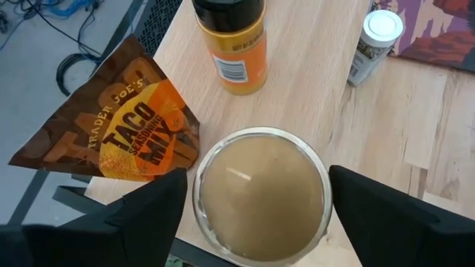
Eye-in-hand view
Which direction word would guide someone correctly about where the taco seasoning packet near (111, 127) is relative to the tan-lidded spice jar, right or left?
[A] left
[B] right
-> [A] left
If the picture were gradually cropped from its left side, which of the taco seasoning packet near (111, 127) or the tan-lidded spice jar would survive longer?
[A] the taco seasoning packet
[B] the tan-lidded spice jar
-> [B] the tan-lidded spice jar
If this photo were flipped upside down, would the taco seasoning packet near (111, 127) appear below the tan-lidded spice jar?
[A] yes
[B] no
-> [A] yes
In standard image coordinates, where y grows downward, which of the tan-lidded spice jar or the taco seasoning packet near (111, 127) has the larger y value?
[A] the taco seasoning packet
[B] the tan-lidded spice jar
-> [B] the tan-lidded spice jar
